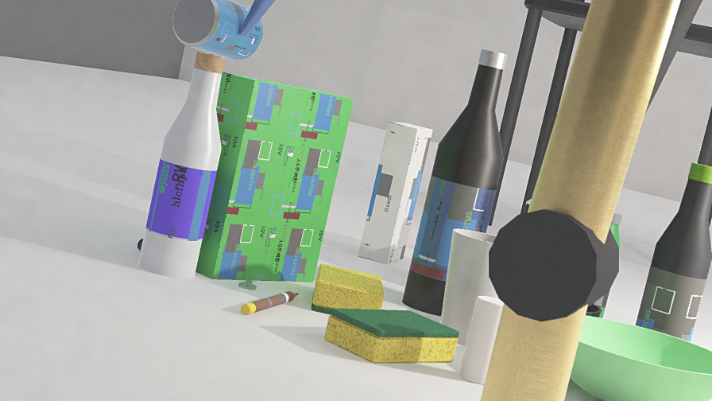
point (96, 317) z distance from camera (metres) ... 1.04
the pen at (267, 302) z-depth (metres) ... 1.21
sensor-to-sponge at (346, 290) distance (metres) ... 1.26
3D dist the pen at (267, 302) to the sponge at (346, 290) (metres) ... 0.09
